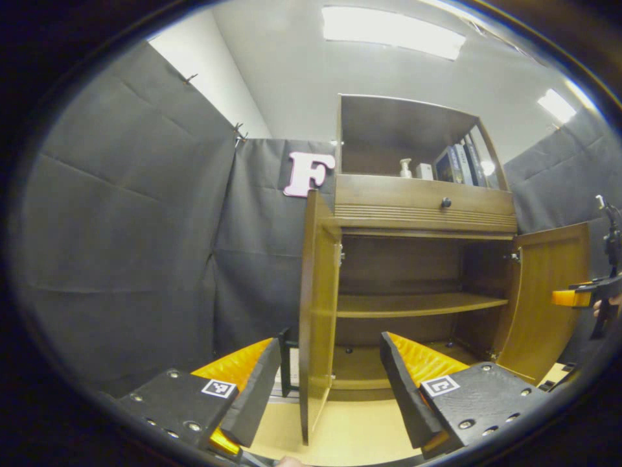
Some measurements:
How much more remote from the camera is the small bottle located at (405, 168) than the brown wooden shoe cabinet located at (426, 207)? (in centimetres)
Approx. 11.0cm.
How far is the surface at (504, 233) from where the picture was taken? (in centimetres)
Approx. 21.9cm.
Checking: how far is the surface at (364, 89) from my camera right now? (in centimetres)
Approx. 99.8cm.
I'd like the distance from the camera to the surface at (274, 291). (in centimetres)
Approx. 54.6cm.
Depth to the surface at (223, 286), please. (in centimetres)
Approx. 54.6cm.
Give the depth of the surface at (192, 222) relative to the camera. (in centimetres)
Approx. 52.2cm.
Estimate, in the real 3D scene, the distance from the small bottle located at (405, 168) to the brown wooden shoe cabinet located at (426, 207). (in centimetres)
Approx. 15.7cm.
